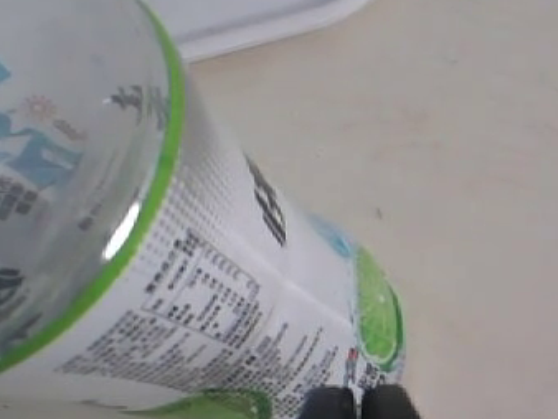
The spot at 555,75 or the spot at 12,365, farther from camera?
the spot at 555,75
Determine the distance from the spot at 364,141 to the spot at 354,10. (Unit: inches)
2.1 inches
depth from camera for the spot at 283,134
(Unit: inches)
11.3 inches
Please report the distance between the lens and the spot at 354,10. (Unit: inches)
11.6 inches
what depth is the spot at 364,141 at
(Unit: inches)
10.8 inches
From where this photo was taken, how far away is the spot at 515,18, in inches?
10.7 inches
Say the depth of the spot at 395,238. (Unit: inches)
10.1 inches
